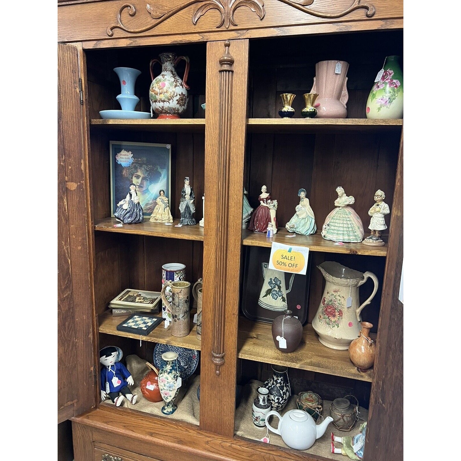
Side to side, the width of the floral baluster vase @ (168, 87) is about 0.15 meters.
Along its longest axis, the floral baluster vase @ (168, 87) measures 0.25 meters.
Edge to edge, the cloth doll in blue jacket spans 0.13 meters.
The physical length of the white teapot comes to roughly 0.23 meters.
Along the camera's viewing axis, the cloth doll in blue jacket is 1.84 meters out.
